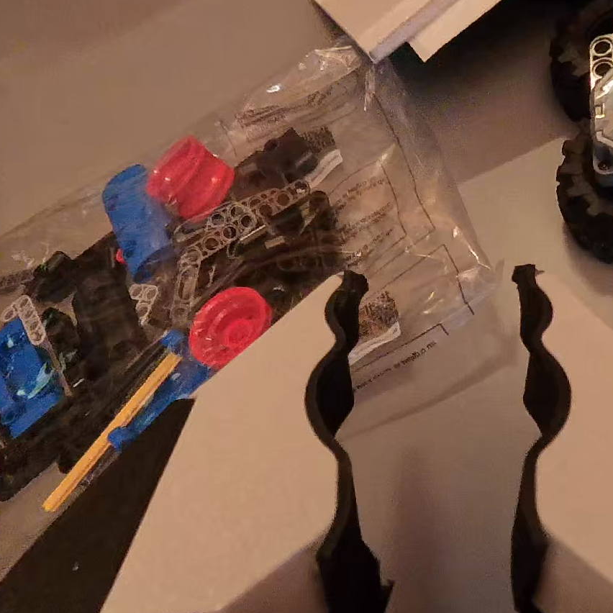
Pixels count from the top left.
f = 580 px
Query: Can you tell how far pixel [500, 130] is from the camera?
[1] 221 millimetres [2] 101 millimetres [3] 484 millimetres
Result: [1] 221 millimetres
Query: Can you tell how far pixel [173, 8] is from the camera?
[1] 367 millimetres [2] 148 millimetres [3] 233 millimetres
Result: [1] 367 millimetres
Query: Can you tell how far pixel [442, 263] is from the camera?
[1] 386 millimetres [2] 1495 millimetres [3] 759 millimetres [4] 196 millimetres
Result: [4] 196 millimetres
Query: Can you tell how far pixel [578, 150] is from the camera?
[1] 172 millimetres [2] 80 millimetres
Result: [1] 172 millimetres
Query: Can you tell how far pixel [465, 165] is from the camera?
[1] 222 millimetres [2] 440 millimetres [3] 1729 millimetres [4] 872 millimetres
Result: [1] 222 millimetres
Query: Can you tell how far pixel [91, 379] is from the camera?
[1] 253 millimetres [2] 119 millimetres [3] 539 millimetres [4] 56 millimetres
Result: [1] 253 millimetres
